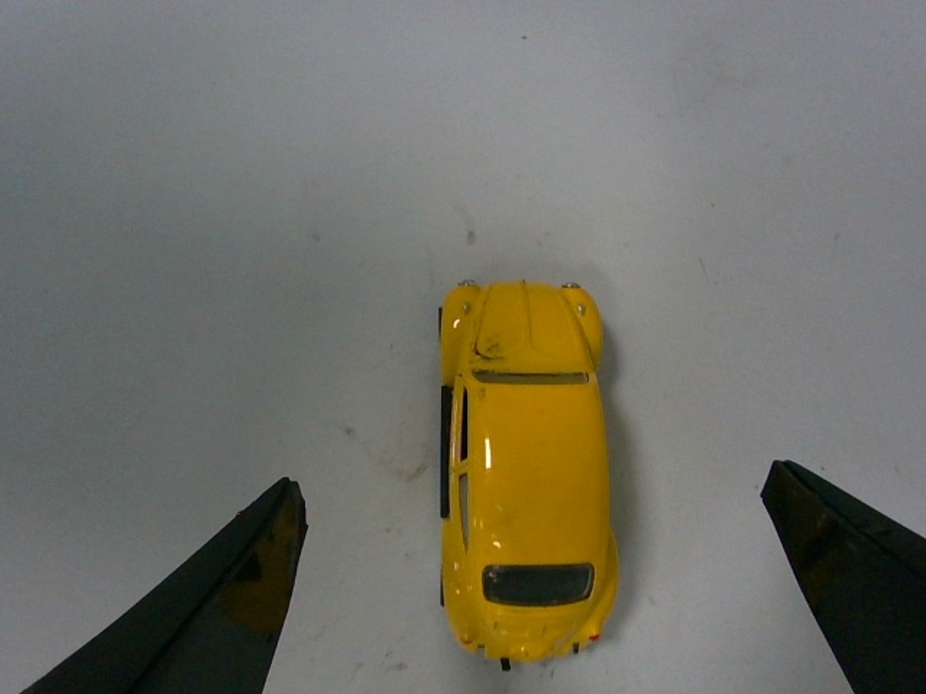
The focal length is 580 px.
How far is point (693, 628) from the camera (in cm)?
16.2
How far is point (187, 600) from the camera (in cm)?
7.2
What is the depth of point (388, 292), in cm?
18.9
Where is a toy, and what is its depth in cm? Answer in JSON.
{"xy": [528, 567], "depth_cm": 13.1}
